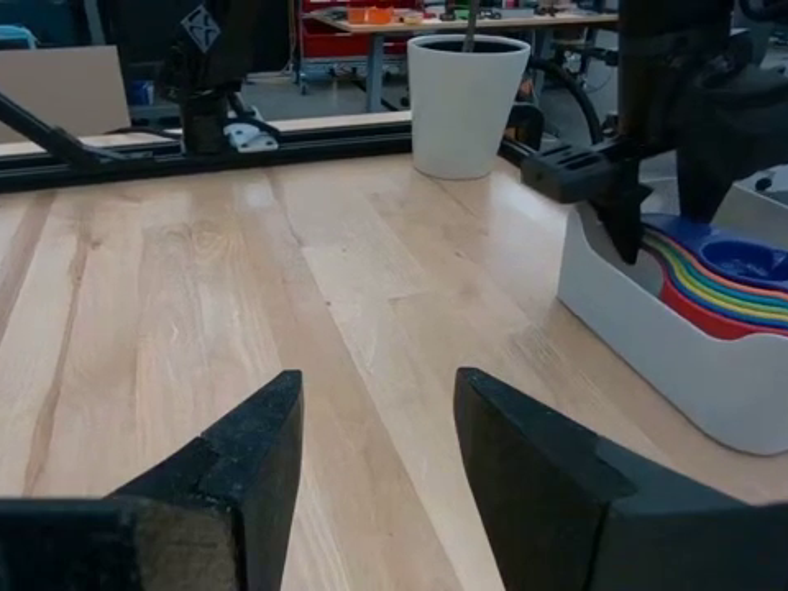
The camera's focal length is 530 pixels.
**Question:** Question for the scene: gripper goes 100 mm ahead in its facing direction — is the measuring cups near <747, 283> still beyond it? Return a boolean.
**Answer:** true

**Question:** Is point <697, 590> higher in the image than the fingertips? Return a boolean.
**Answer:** false

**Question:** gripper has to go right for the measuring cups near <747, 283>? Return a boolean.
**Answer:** true

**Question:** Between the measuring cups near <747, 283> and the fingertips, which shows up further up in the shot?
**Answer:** the measuring cups near <747, 283>

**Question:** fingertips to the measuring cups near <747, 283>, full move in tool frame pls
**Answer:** right by 228 mm, down by 40 mm, forward by 189 mm

